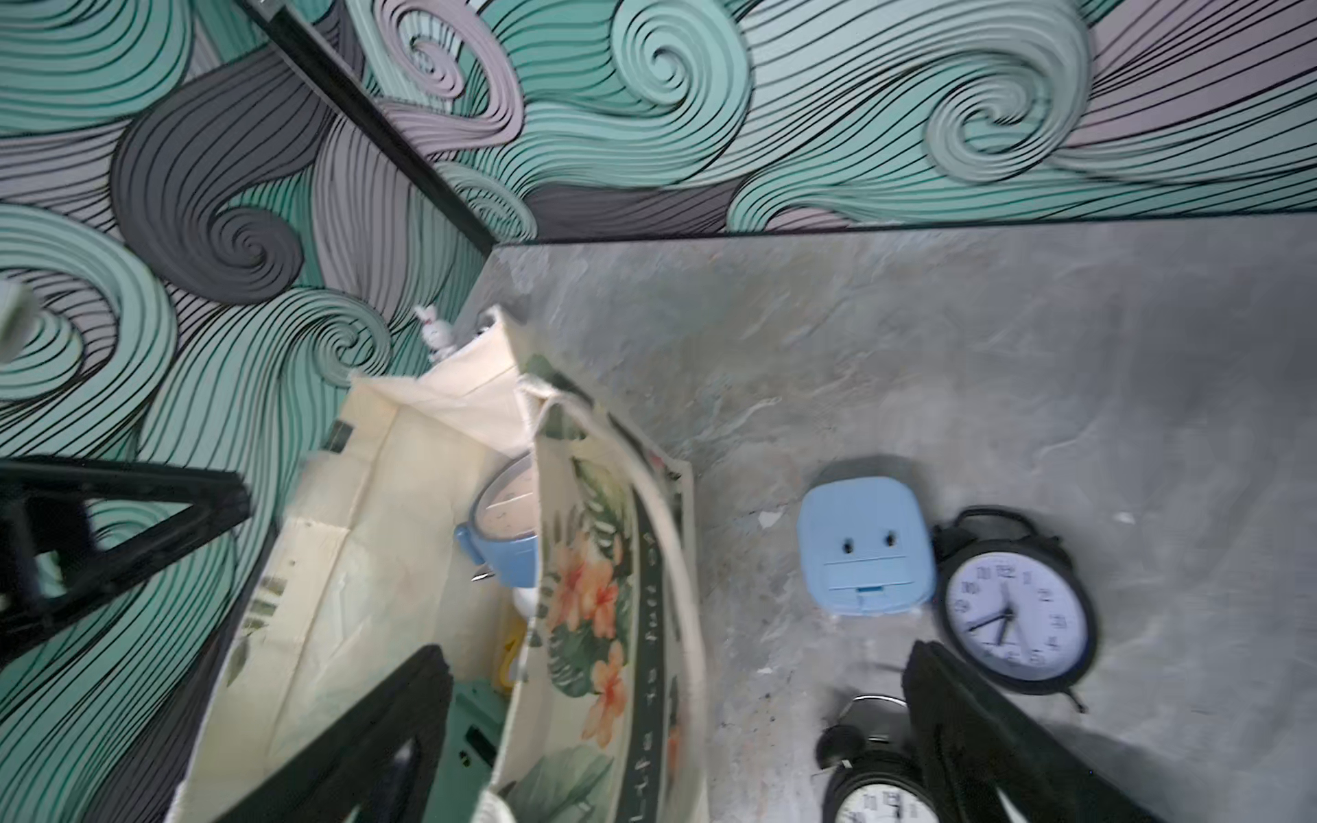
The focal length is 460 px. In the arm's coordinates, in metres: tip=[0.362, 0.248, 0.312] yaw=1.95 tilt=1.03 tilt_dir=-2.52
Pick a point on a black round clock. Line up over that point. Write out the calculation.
Black round clock: pixel (1012, 612)
Where the gripper would land: (824, 688)
Gap right in the image ≈ 0.130 m
Gap up in the image ≈ 0.042 m
Image right, in the arm's axes = (cos(yaw), sin(yaw)) = (cos(1.95), sin(1.95)) = (-0.370, 0.929)
Image up, in the arm's axes = (-sin(yaw), cos(yaw)) = (-0.929, -0.370)
Move = gap right × image right + gap up × image up = 0.130 × (-0.370, 0.929) + 0.042 × (-0.929, -0.370) = (-0.087, 0.105) m
Target = tip + move = (0.362, 0.248) + (-0.087, 0.105) = (0.275, 0.353) m
Distance to move = √((-0.087)² + 0.105²) = 0.136 m
Lined up already (within 0.02 m)? 0.136 ≥ 0.02, so no
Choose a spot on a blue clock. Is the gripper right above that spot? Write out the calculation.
Blue clock: pixel (866, 544)
Where the gripper would land: (824, 688)
Gap right in the image ≈ 0.046 m
Gap up in the image ≈ 0.086 m
Image right, in the arm's axes = (cos(yaw), sin(yaw)) = (cos(1.95), sin(1.95)) = (-0.370, 0.929)
Image up, in the arm's axes = (-sin(yaw), cos(yaw)) = (-0.929, -0.370)
Move = gap right × image right + gap up × image up = 0.046 × (-0.370, 0.929) + 0.086 × (-0.929, -0.370) = (-0.097, 0.011) m
Target = tip + move = (0.362, 0.248) + (-0.097, 0.011) = (0.265, 0.259) m
Distance to move = √((-0.097)² + 0.011²) = 0.098 m
Lined up (within 0.02 m)? 0.098 ≥ 0.02, so no
